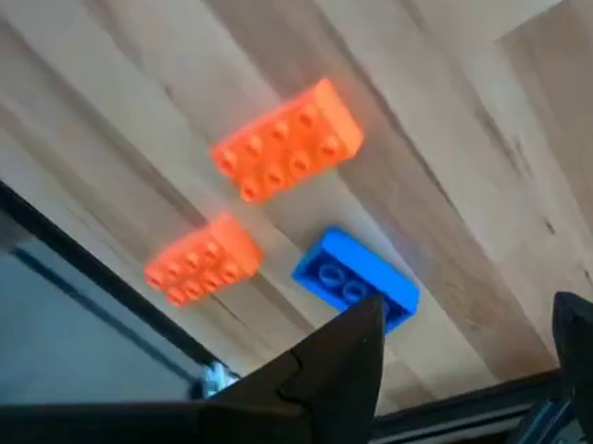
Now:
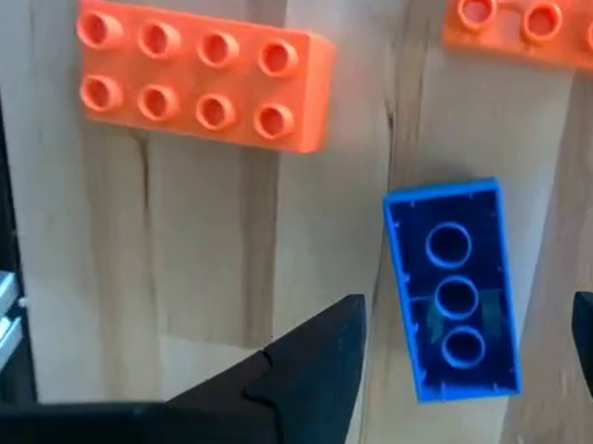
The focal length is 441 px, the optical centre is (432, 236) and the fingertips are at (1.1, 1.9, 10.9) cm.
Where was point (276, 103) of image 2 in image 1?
[226, 266]
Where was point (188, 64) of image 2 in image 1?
[188, 273]
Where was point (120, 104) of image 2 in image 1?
[184, 298]
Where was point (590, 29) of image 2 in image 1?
[292, 168]
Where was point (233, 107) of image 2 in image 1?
[215, 277]
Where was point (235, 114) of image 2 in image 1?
[218, 278]
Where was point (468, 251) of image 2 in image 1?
[336, 271]
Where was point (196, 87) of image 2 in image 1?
[199, 279]
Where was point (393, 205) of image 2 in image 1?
[298, 275]
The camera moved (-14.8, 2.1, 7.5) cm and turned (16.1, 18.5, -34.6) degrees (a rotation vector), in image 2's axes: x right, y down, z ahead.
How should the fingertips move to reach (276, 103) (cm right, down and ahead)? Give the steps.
Match in image 1: (226, 266)
Lens distortion: small
Corrected for the turn = (226, 266) rotated by (-16.1, -18.5, 34.6) degrees = (0, 202)
Shift in x = 0 - 276 = -276 px
Pixels from centre = 0 - 432 = -432 px
Depth = (focal length * move right - pixels from centre * move ahead) / shift = (441 * (-14.8) - (-432) * 7.5) / (-276) = (-6526.8 - (-3240)) / (-276) = -3286.8 / (-276) = 11.9 cm
Right of the camera = (x - centre x) * depth / focal length = (276 - 432) * 11.9 / 441 = -4.2 cm
Down from the camera = (y - centre y) * depth / focal length = (103 - 236) * 11.9 / 441 = -3.6 cm
From the fingertips = (right, down, depth) - fingertips = (-4.2, -3.6, 11.9) - (1.1, 1.9, 10.9) = (-5.3, -5.5, 1.0) cm
Between the fingers? no
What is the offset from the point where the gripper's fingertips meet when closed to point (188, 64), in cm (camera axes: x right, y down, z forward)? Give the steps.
Match in image 1: (188, 273)
Lens distortion: small
Corrected for the turn = (188, 273) rotated by (-16.1, -18.5, 34.6) degrees = (-56, 179)
Shift in x = -56 - 188 = -244 px
Pixels from centre = -56 - 432 = -488 px
Depth = (focal length * move right - pixels from centre * move ahead) / shift = (441 * (-14.8) - (-488) * 7.5) / (-244) = (-6526.8 - (-3660)) / (-244) = -2866.8 / (-244) = 11.7 cm
Right of the camera = (x - centre x) * depth / focal length = (188 - 432) * 11.7 / 441 = -6.5 cm
Down from the camera = (y - centre y) * depth / focal length = (64 - 236) * 11.7 / 441 = -4.6 cm
From the fingertips = (right, down, depth) - fingertips = (-6.5, -4.6, 11.7) - (1.1, 1.9, 10.9) = (-7.6, -6.5, 0.8) cm
Between the fingers? no
